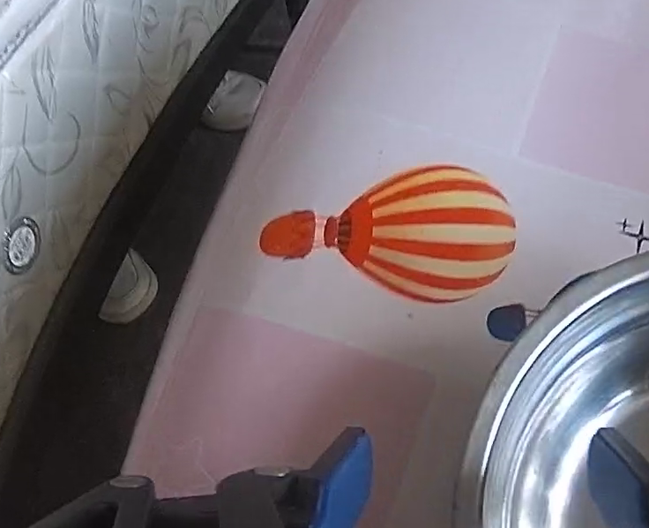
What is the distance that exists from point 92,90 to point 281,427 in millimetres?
401

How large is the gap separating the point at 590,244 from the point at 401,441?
0.342 ft

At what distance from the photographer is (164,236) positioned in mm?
872

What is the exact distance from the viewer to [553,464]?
0.16 metres

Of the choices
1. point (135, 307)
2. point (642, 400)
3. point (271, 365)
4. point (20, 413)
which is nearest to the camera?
point (642, 400)

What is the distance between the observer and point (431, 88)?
28.6cm

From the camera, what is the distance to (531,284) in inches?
9.12

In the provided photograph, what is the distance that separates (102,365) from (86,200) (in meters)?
0.30

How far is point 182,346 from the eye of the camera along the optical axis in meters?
0.25

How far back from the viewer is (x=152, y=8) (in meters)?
0.56

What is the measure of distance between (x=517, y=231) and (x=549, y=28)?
0.412ft

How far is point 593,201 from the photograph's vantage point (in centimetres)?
24.6

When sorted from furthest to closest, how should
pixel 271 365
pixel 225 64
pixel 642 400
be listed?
1. pixel 225 64
2. pixel 271 365
3. pixel 642 400

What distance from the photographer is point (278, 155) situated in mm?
281

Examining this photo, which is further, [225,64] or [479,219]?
[225,64]

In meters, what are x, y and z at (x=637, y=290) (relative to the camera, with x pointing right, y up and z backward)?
(0.083, -0.007, -0.161)

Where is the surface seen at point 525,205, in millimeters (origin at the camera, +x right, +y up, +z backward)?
(78, 23, -249)

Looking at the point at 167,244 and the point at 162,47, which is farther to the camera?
the point at 167,244

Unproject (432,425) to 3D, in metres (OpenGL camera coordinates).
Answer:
(0.034, -0.053, -0.210)

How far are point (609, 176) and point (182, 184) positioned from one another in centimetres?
73.9

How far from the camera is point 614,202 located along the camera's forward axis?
0.804 feet

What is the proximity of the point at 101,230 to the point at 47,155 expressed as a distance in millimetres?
97

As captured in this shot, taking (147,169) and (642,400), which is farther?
(147,169)
